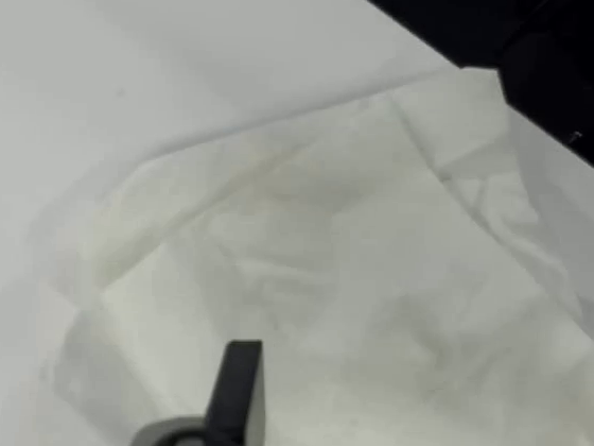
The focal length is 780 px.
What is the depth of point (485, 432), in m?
0.21
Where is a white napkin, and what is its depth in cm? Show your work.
Pixel: (317, 236)
Edge pixels: (88, 416), (563, 281)
Apparent size = √((563 - 88)² + (416 - 281)²) = 494 px
Physical size ≈ 13.5 cm
Depth = focal length · physical size / apparent size = 780 · 13.5 / 494 = 21.3 cm
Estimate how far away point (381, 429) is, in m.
0.21
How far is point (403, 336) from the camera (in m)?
0.21
